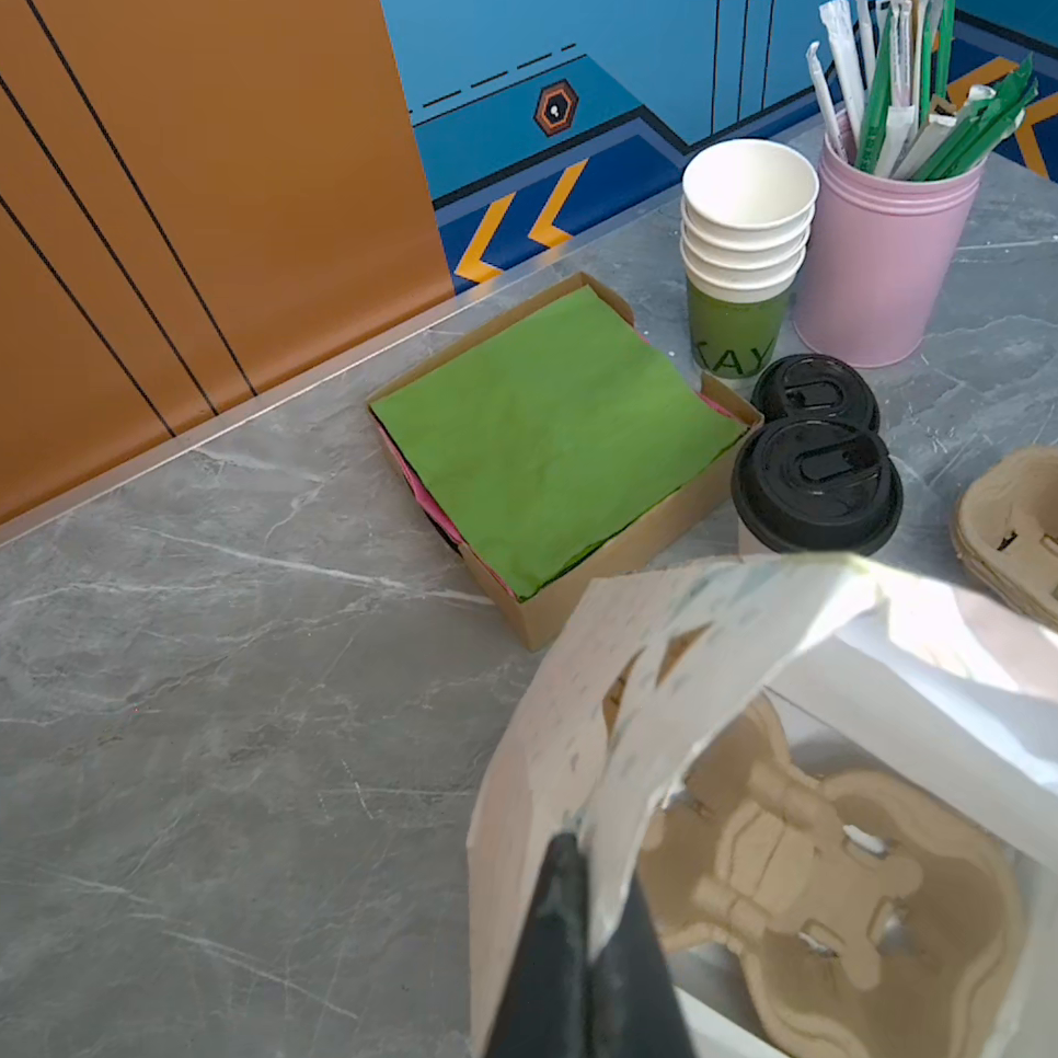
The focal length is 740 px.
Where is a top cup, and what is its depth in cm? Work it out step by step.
Position in the image: (749, 184)
Endpoints: (685, 203), (814, 169)
Apparent span = sqrt((814 - 685)^2 + (203 - 169)^2) = 133 px
Actual span ≈ 8.9 cm
Distance from the camera = focal length * actual span / apparent span = 740 * 8.9 / 133 = 49.5 cm
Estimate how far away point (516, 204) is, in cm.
69.7
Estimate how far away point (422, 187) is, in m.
0.630
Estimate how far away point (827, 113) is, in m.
0.502
